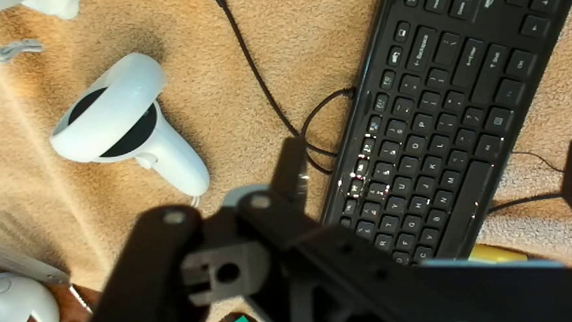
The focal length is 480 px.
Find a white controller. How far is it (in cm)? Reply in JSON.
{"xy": [109, 121], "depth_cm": 32.3}
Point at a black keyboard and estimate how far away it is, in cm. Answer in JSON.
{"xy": [458, 56], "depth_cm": 36.0}
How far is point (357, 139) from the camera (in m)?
0.378
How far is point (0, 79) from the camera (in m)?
0.401
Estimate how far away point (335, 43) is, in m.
0.378
